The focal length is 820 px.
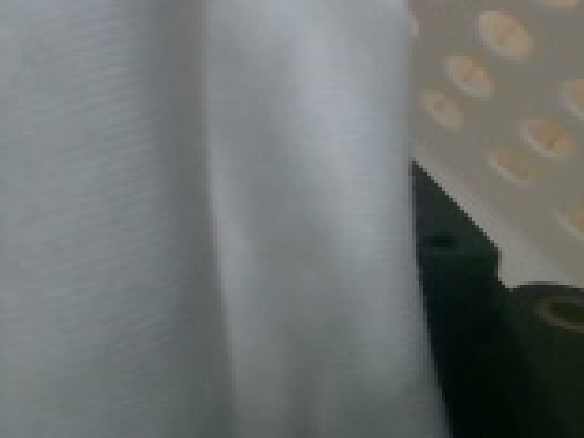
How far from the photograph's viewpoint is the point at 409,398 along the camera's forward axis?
79 millimetres

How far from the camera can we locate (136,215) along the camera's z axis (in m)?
0.07

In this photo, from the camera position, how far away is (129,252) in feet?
0.21

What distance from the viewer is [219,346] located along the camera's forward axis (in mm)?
75

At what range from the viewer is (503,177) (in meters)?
0.16

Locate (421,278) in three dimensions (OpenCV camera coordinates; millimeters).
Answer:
(12, 5, 83)

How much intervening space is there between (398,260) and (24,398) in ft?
0.12

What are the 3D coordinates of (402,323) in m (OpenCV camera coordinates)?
(0.009, 0.009, 0.080)

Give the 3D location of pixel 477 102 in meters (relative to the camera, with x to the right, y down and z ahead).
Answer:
(0.030, -0.020, 0.146)

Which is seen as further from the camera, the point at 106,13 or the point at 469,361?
the point at 469,361

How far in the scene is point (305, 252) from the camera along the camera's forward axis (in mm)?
80

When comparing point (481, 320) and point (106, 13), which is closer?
point (106, 13)

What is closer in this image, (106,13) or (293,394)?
(106,13)

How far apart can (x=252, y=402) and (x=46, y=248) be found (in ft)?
0.10

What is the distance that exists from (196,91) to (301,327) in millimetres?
25

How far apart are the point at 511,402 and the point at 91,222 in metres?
0.04

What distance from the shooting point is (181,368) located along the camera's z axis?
0.07 m

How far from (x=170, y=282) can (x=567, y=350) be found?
0.03m

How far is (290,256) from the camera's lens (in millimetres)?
81

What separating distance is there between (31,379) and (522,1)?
0.09 meters

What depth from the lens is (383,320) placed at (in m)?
0.08
